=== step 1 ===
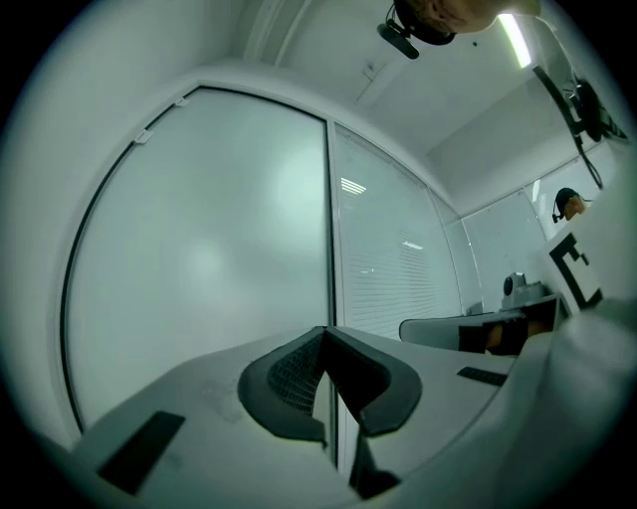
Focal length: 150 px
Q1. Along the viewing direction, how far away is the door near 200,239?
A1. 0.346m

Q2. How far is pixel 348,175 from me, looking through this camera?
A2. 0.714m

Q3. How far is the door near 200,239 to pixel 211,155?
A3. 0.338m

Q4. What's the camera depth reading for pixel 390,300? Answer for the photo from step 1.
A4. 0.599m

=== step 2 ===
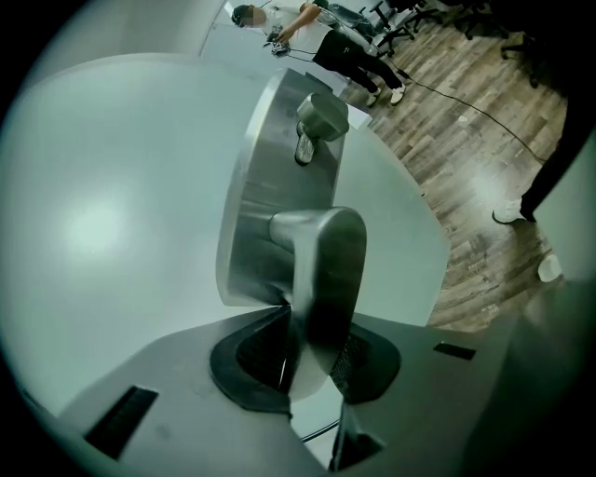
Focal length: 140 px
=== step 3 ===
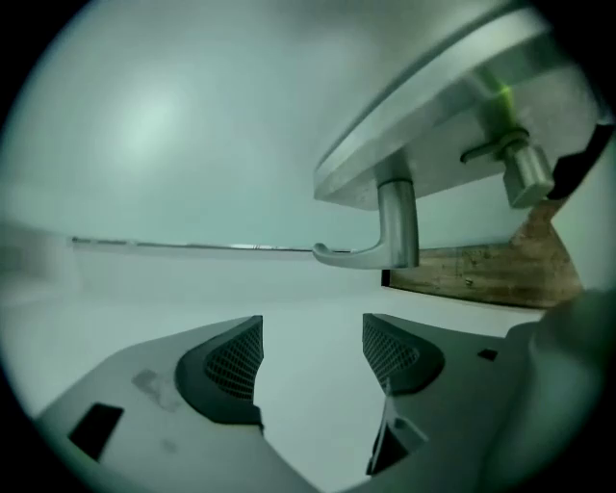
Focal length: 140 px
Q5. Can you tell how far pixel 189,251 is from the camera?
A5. 0.584m

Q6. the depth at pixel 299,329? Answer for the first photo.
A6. 0.403m

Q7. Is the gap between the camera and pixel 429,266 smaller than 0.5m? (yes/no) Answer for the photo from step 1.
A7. no

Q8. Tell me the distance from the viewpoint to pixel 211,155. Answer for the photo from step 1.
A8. 0.418m

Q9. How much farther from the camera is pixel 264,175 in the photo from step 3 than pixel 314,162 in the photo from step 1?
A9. 0.149m

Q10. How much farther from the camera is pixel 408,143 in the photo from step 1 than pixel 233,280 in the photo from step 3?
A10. 0.966m

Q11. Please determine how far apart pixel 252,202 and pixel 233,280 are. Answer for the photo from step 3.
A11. 0.427m

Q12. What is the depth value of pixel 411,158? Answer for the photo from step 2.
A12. 0.866m

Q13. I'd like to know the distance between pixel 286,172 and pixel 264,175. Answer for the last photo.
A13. 0.143m

